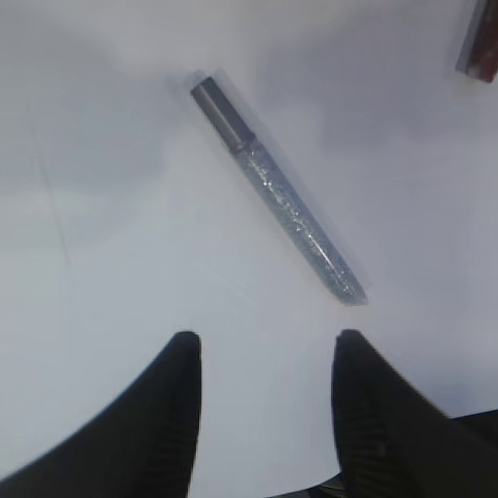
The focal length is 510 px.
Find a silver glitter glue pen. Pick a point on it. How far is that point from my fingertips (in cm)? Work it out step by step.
Where the fingertips would meet: pixel (268, 366), depth ≈ 12.0 cm
Silver glitter glue pen: pixel (252, 156), depth ≈ 22.6 cm
Ahead = object depth - fingertip depth = 22.6 - 12.0 = 10.6 cm
Right of the fingertips ≈ -0.5 cm
Down from the fingertips ≈ -6.5 cm
Straight-line distance = √(ahead² + right² + down²) = √(10.6² + (-0.5)² + (-6.5)²) = 12.4 cm
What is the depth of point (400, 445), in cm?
7.4
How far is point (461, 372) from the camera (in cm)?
28.5
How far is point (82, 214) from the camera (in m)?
0.23
